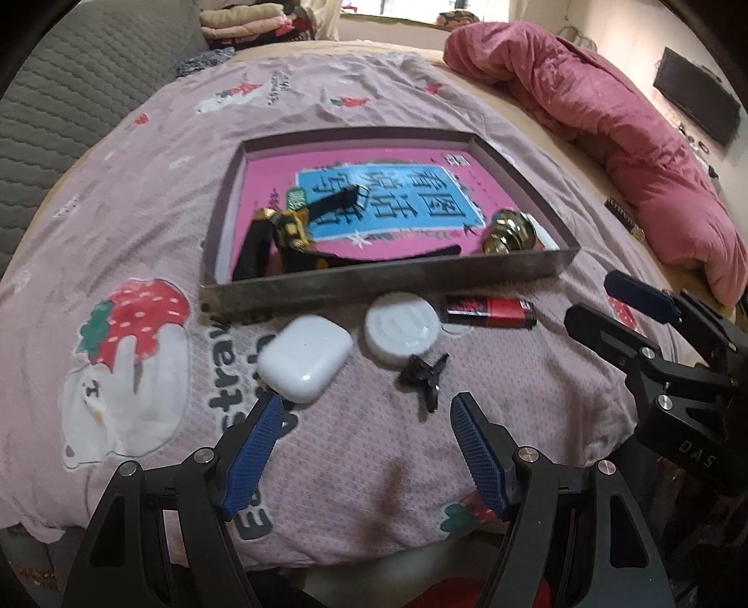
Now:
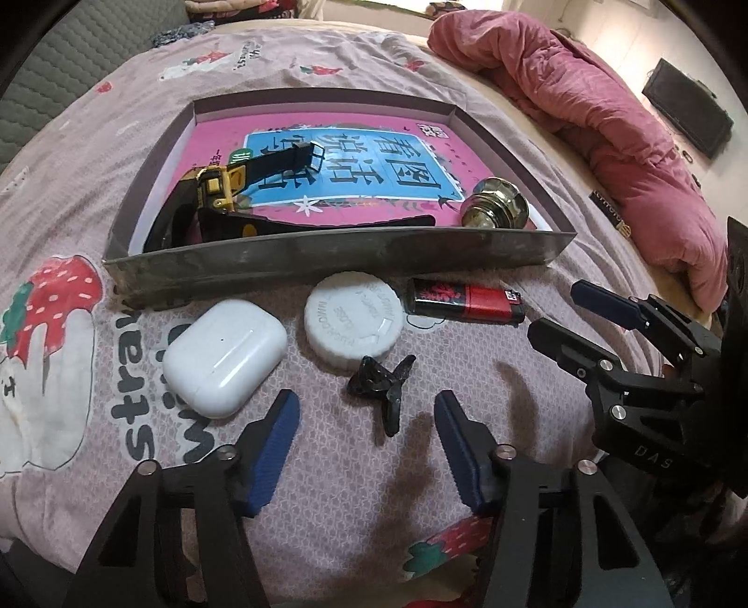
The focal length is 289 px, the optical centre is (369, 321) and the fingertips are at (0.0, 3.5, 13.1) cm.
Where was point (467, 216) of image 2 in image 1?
[486, 242]
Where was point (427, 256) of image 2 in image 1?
[456, 277]
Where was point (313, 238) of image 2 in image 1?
[371, 269]
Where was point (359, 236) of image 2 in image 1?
[405, 266]
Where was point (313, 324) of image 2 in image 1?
[372, 332]
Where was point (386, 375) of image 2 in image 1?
[428, 368]
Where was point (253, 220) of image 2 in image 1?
[325, 257]
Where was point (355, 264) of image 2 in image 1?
[400, 285]
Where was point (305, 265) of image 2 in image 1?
[364, 289]
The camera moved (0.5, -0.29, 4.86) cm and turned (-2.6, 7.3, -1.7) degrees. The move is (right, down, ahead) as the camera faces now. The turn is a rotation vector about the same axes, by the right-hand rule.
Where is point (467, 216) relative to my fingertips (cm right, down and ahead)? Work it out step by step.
Match in image 1: (486, 242)
Lens distortion: too large to triangulate
Depth by eye ≈ 16.5 cm
Right of the camera ≈ 6.1 cm
Down from the camera ≈ -6.6 cm
Offset = (right, down, depth) - fingertips = (6.1, -6.6, 16.5) - (0.0, 3.5, 13.1) = (6.1, -10.1, 3.4) cm
If I closed now, would that point be between the fingertips? no
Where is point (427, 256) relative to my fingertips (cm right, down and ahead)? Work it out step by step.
Match in image 1: (456, 277)
Lens distortion: small
Without the rotation = (456, 277) rotated by (2.6, -7.3, 1.7) degrees = (419, 267)
Disparity in y = 267 - 256 = 11 px
Pixels from centre = 267 - 321 = -54 px
Depth = (focal length × move down - pixels from centre × move ahead) / disparity = (289 × (-0.29) - (-54) × 4.86) / 11 = (-83.81 - (-262.44)) / 11 = 178.63 / 11 = 16.2 cm
Right of the camera = (x - centre x) × depth / focal length = (427 - 369) × 16.2 / 289 = 3.3 cm
Down from the camera = (y - centre y) × depth / focal length = (256 - 321) × 16.2 / 289 = -3.6 cm
Offset = (right, down, depth) - fingertips = (3.3, -3.6, 16.2) - (0.0, 3.5, 13.1) = (3.3, -7.1, 3.1) cm
If I closed now, would that point be between the fingertips? no
